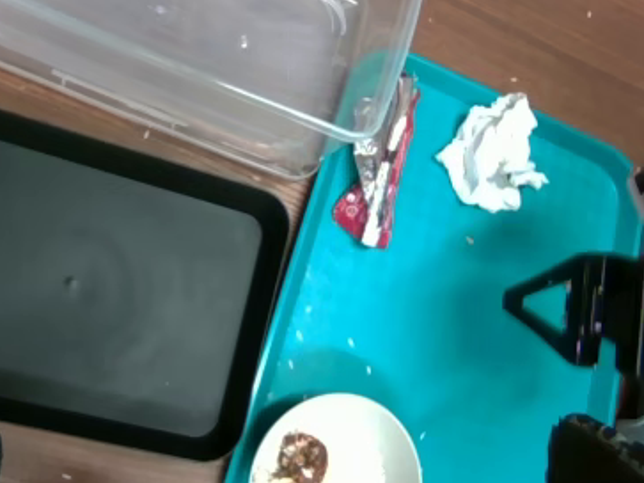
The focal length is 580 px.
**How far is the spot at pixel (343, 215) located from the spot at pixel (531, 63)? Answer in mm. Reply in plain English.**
My estimate is 255 mm.

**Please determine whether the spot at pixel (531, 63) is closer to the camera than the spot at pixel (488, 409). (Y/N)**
N

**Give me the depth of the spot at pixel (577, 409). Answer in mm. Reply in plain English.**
506 mm or so.

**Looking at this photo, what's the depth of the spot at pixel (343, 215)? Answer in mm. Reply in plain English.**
Close to 456 mm.

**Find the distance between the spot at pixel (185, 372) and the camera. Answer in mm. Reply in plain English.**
It's about 402 mm away.

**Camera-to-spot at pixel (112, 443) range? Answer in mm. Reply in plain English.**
Close to 378 mm.

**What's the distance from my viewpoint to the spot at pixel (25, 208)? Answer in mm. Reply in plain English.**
About 382 mm from the camera.

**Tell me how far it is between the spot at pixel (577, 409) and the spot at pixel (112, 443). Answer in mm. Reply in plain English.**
roughly 378 mm

